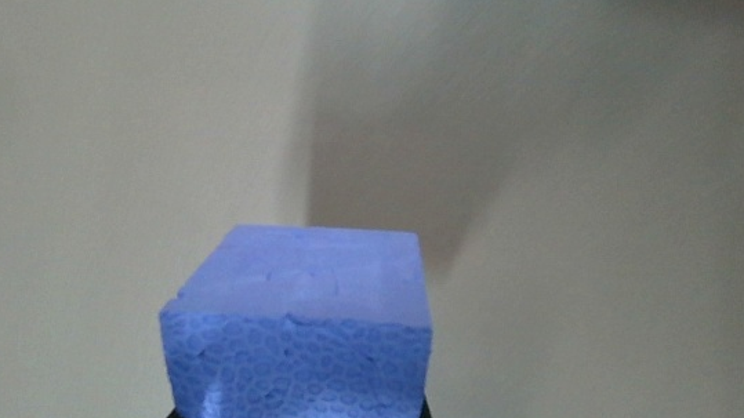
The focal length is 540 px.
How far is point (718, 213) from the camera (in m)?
0.21
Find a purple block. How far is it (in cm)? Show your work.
Pixel: (298, 330)
Edges: (169, 376), (423, 389)
Span in the image = √((423 − 169)² + (389 − 376)²) = 254 px
True span ≈ 5.8 cm
Depth = focal length × true span / span in the image = 540 × 5.8 / 254 = 12.3 cm
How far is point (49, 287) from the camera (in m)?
0.26
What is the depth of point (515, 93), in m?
0.21
